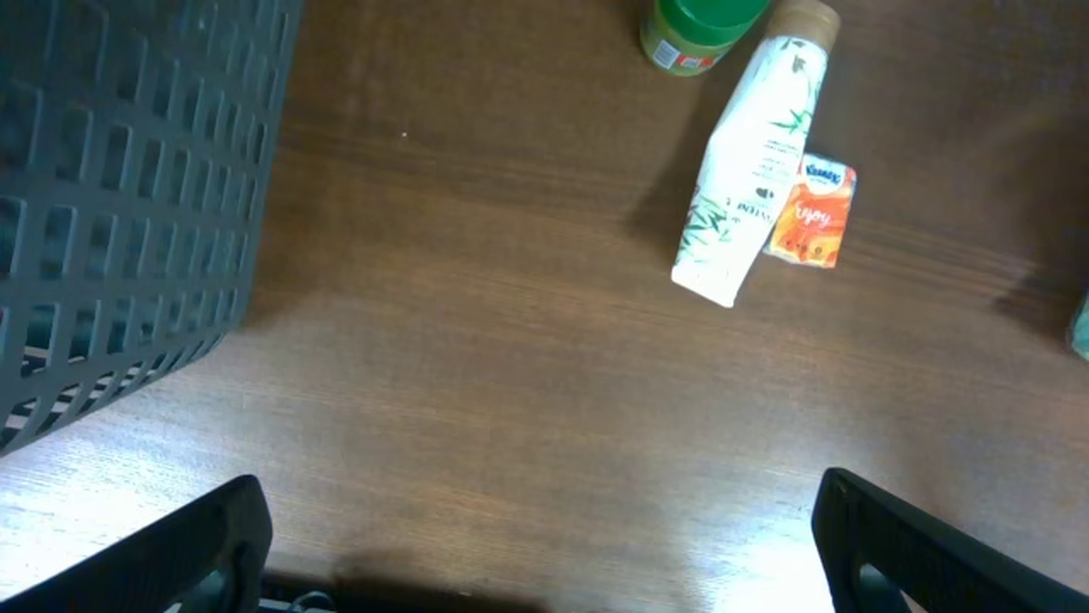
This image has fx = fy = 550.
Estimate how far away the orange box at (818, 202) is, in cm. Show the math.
Actual span ≈ 7.7 cm
Edges: (798, 262), (832, 162)
Span in pixels = √((832 - 798)² + (262 - 162)²) = 106 px
Depth = focal length × actual span / span in pixels = 550 × 7.7 / 106 = 40.0 cm
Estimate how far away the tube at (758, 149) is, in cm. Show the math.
Actual span ≈ 6.3 cm
Edges: (713, 134), (799, 163)
Span in pixels = √((799 - 713)² + (163 - 134)²) = 91 px
Depth = focal length × actual span / span in pixels = 550 × 6.3 / 91 = 38.1 cm
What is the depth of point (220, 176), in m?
0.325
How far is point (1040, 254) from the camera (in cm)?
43.4
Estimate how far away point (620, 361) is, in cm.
42.5
